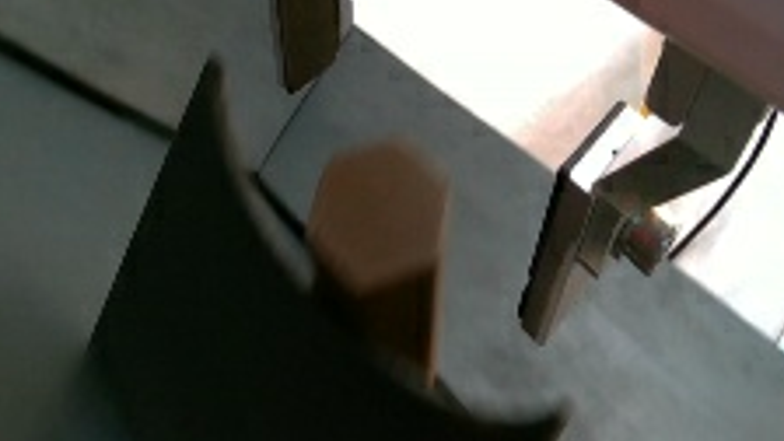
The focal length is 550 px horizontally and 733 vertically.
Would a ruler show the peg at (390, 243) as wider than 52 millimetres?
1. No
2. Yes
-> 1
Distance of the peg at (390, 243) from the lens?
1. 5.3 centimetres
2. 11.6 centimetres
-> 2
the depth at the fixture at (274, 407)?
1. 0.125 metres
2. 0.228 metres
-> 1
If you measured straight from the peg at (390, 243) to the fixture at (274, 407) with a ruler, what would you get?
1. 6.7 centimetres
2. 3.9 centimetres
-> 2
